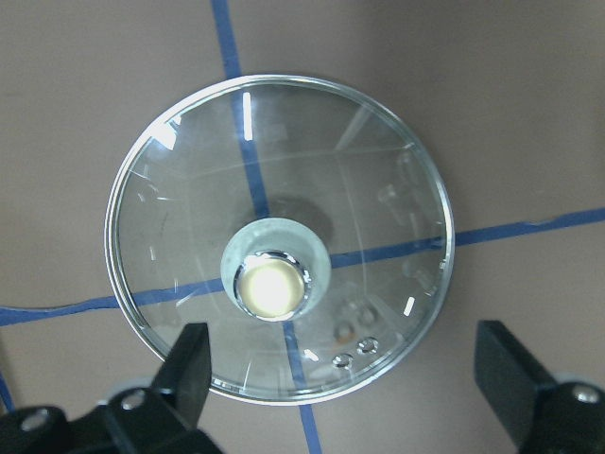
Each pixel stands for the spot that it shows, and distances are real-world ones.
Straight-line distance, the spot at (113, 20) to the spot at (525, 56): 25.3 cm.
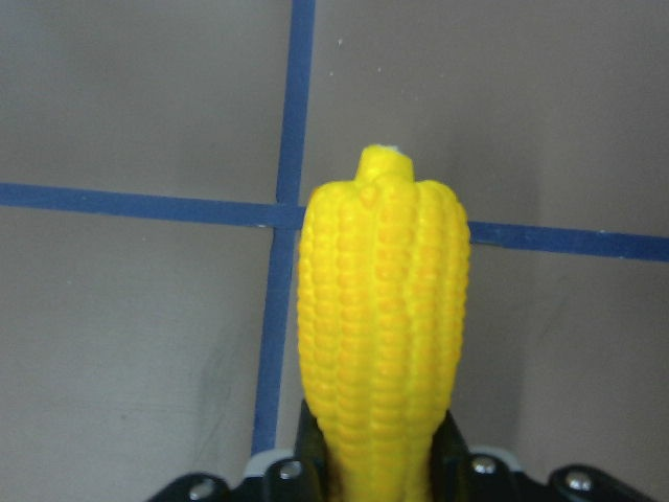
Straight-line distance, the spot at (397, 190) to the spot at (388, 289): 2.7 cm.
